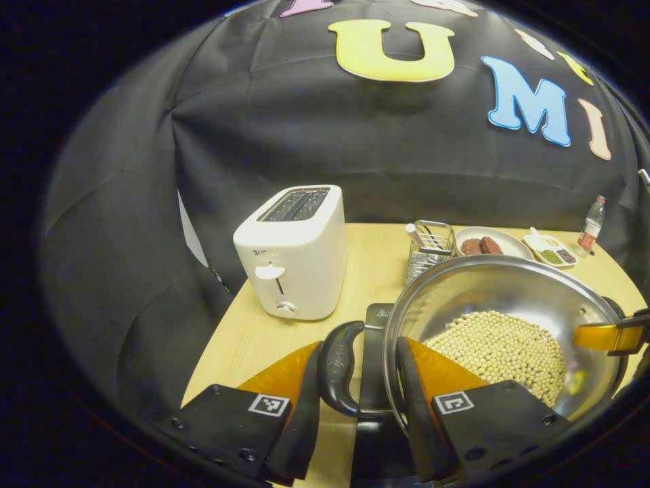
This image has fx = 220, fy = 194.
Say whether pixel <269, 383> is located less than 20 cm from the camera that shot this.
Yes
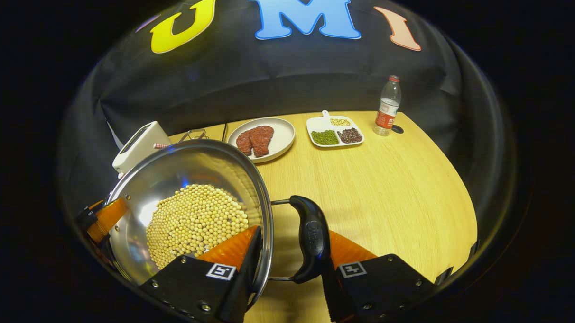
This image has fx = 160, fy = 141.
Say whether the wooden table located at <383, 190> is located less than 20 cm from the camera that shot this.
No
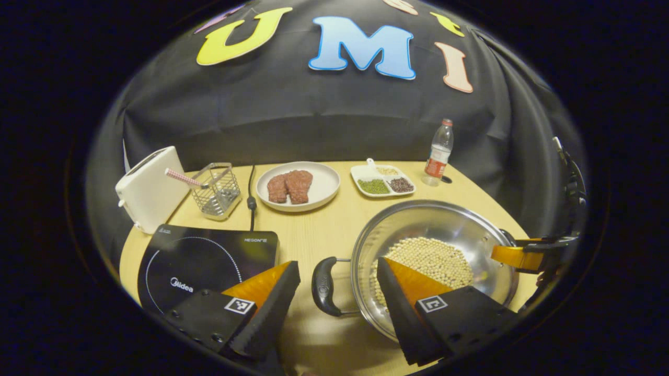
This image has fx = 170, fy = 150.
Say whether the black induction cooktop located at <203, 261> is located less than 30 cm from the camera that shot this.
Yes
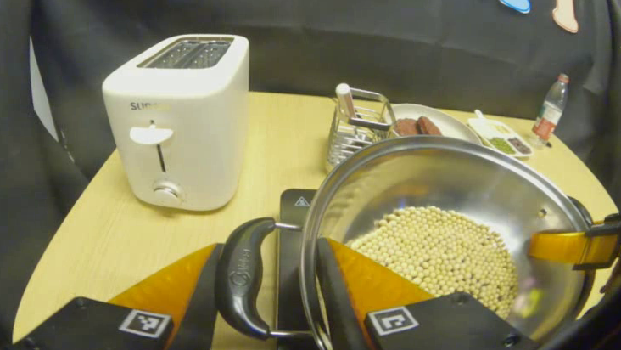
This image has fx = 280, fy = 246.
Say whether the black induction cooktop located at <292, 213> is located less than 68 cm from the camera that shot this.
Yes
